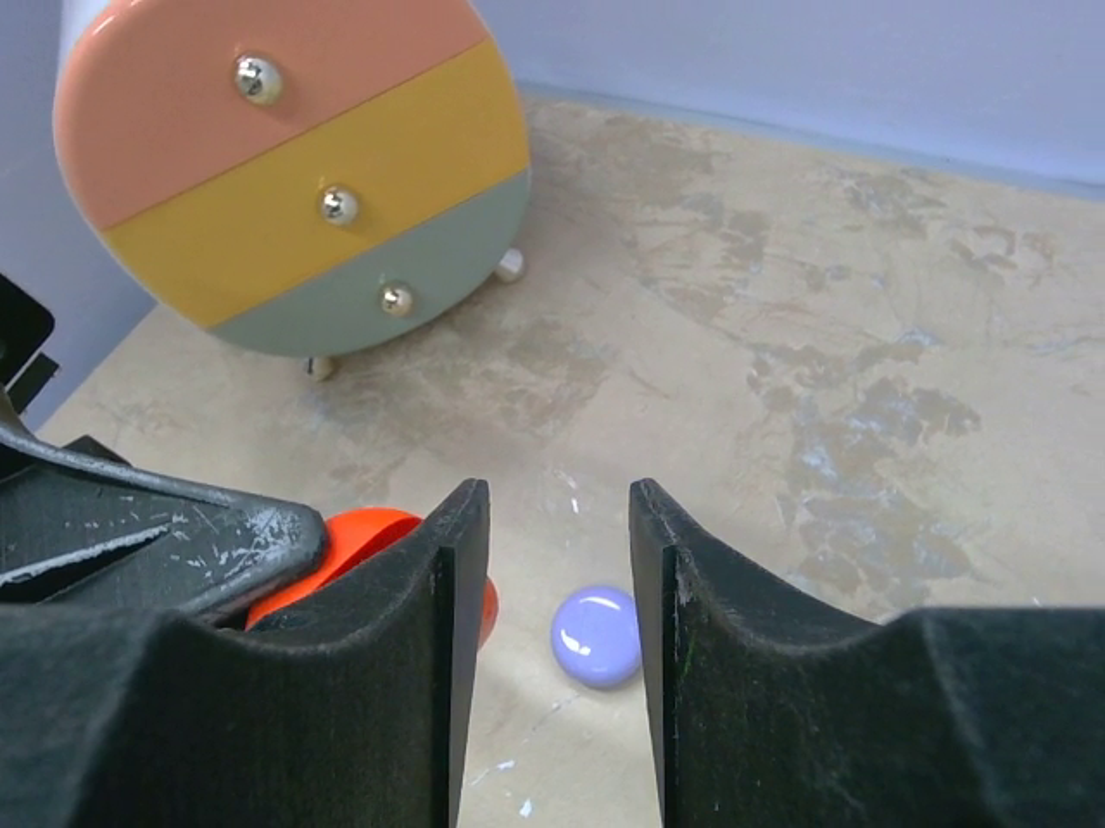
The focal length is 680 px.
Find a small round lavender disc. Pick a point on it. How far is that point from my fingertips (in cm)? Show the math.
Where the fingertips would meet: pixel (558, 495), depth ≈ 15.0 cm
Small round lavender disc: pixel (596, 642), depth ≈ 33.5 cm
Forward = object depth − fingertip depth = 33.5 − 15.0 = 18.5 cm
Right of the fingertips ≈ 1.7 cm
Down from the fingertips ≈ 9.3 cm
Total distance = √(forward² + right² + down²) = √(18.5² + 1.7² + 9.3²) = 20.8 cm
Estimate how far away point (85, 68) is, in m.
0.28
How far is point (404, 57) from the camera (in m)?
0.33
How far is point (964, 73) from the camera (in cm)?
43.2
